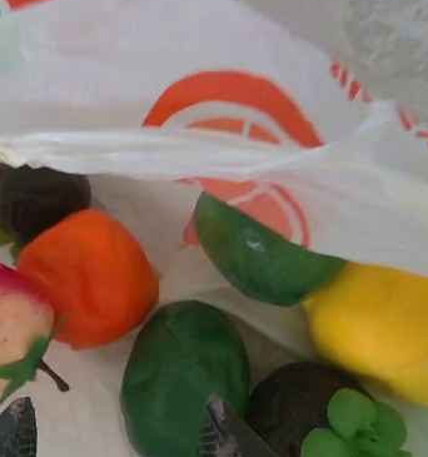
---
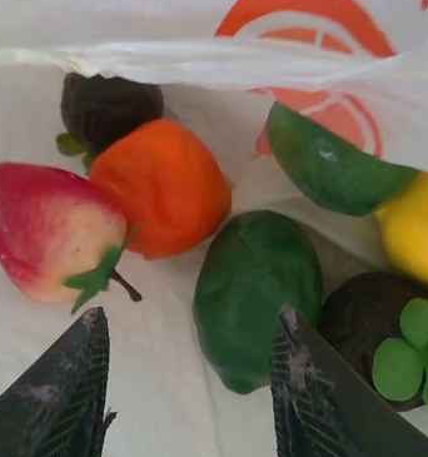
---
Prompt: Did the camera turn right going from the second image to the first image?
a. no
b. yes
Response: b

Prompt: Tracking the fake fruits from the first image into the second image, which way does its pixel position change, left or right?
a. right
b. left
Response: a

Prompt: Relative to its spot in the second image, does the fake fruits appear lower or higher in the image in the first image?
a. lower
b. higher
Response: a

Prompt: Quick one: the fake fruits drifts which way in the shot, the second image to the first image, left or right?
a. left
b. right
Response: a

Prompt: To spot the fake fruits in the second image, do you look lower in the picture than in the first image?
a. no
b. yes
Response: a

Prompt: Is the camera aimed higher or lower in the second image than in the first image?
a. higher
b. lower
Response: b

